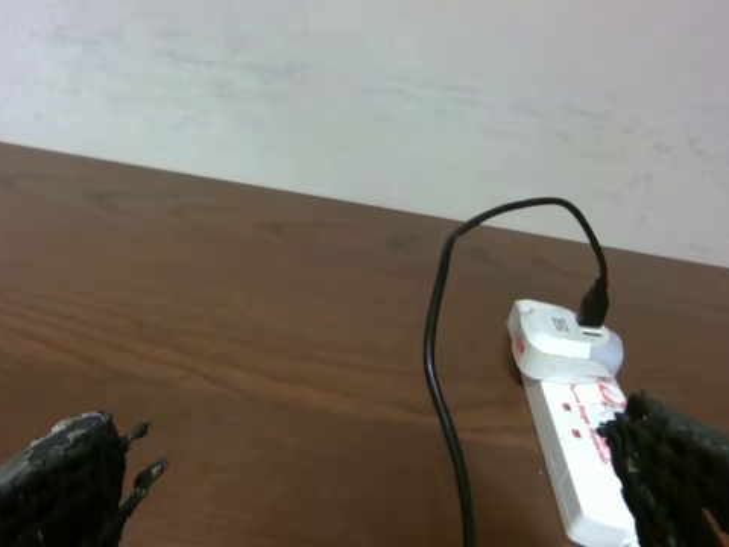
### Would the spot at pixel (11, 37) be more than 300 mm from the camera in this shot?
Yep.

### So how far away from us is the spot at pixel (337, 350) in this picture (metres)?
Around 0.382 m.

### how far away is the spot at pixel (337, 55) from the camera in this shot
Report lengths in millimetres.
Around 547 mm.

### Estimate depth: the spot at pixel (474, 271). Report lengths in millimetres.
Around 523 mm.

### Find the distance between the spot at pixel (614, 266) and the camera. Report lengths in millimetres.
Around 581 mm.

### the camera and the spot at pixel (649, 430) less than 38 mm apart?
Nope.

